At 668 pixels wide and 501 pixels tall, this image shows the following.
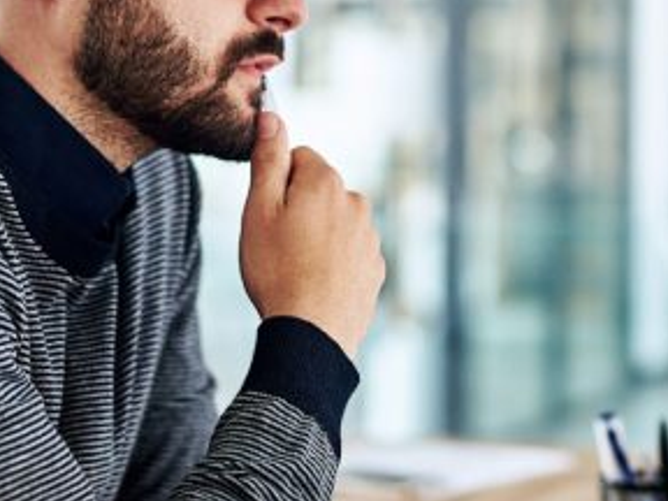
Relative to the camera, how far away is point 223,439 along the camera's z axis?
118cm

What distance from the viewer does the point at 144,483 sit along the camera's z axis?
1.63m

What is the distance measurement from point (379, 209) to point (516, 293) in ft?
1.97

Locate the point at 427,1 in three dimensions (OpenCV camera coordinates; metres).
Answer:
(0.27, -0.72, 5.40)

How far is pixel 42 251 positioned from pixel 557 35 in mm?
4603

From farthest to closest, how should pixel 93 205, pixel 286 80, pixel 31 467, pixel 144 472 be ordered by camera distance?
pixel 286 80 > pixel 144 472 > pixel 93 205 > pixel 31 467

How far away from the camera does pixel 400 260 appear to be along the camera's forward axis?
546cm

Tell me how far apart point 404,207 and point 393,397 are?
2.02ft

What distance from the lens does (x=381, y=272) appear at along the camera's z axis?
1.34 metres

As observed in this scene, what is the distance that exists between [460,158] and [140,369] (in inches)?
160

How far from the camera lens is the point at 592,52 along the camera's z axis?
5.89 m

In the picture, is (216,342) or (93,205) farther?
(216,342)

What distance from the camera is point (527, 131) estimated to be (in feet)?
18.4

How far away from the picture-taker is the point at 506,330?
5718 mm

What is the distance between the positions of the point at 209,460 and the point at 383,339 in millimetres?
4419

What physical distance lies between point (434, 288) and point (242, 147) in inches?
164

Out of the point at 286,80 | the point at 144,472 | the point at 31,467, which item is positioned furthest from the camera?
the point at 286,80

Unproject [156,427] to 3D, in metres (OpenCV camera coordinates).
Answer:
(-0.16, 0.16, 1.65)

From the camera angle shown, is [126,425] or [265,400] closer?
[265,400]

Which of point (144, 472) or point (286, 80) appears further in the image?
point (286, 80)

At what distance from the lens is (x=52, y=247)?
1276mm

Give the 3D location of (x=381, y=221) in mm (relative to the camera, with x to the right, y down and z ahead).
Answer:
(136, -83, 5358)

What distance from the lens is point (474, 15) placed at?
546 cm
